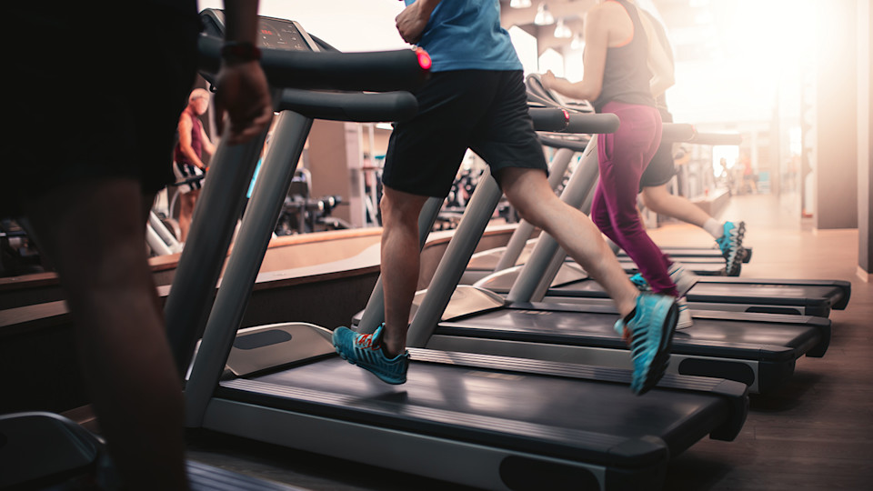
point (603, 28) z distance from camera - 380.4 cm
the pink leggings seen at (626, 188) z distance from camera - 375.1 cm
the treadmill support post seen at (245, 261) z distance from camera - 302.9 cm
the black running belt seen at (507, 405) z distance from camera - 284.3 cm
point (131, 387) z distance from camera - 168.3 cm
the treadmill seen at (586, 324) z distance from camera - 408.4 cm
